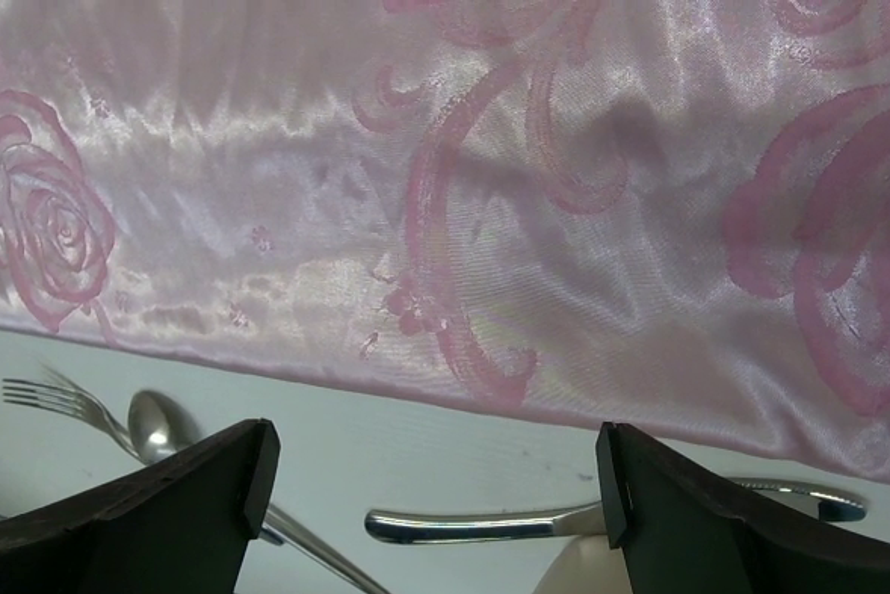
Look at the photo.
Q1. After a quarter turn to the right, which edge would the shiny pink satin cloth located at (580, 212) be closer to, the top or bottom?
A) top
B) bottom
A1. B

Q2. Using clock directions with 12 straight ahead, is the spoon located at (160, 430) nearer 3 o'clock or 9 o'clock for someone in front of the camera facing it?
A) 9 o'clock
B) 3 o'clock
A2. B

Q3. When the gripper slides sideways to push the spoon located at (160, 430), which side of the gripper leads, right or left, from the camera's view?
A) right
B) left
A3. B

